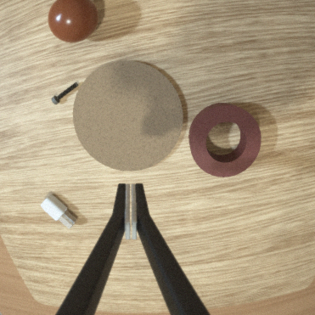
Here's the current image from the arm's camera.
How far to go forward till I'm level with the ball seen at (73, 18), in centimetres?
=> It's 5.5 cm.
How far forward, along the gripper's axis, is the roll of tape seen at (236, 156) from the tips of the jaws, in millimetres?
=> Still 42 mm.
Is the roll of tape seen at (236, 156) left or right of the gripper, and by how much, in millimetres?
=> Maybe 83 mm to the right.
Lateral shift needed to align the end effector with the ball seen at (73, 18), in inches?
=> Around 1.6 in to the left.
